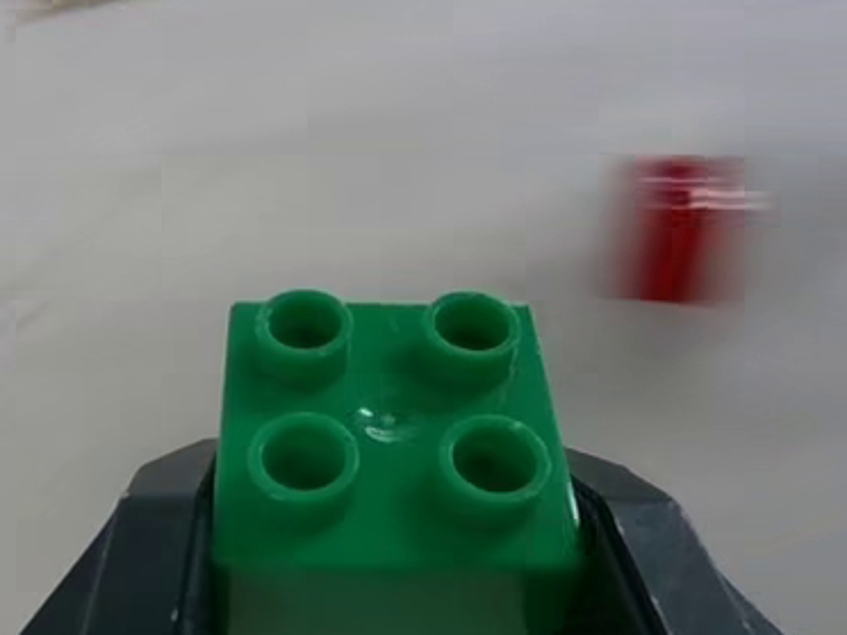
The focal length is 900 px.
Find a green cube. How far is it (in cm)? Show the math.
Location: (390, 504)
Endpoints: (215, 511), (577, 516)
Apparent span = sqrt((577 - 215)**2 + (516 - 511)**2) = 362 px
True span ~ 3.1 cm
Depth = focal length * true span / apparent span = 900 * 3.1 / 362 = 7.7 cm
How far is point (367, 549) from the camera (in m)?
0.075
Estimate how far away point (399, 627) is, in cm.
8.1
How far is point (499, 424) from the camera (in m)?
0.078
